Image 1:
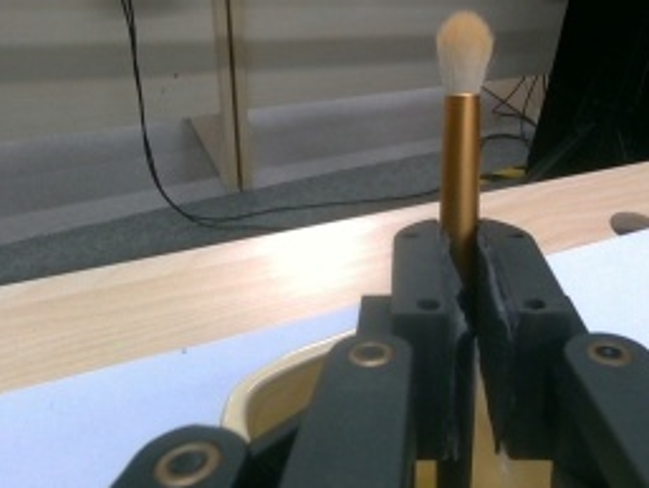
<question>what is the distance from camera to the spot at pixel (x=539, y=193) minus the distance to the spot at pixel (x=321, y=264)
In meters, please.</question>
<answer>0.08</answer>
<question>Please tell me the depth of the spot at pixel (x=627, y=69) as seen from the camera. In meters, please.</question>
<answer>1.25</answer>
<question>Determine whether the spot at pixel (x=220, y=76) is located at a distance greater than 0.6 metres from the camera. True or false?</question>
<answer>true</answer>
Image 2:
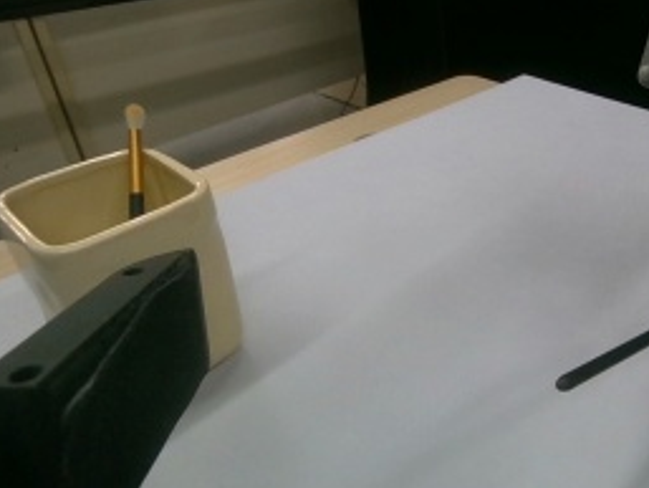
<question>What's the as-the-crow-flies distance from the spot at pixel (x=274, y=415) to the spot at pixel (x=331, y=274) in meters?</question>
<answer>0.12</answer>
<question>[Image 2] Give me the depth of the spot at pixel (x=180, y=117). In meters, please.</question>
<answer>1.65</answer>
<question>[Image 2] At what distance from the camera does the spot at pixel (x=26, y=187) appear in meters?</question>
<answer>0.30</answer>
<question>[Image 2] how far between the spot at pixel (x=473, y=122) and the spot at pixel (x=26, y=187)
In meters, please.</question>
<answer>0.43</answer>
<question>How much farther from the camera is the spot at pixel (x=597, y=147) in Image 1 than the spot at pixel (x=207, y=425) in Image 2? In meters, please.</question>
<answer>1.09</answer>
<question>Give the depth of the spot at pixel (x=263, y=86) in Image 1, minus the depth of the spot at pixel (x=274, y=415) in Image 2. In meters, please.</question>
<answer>1.12</answer>
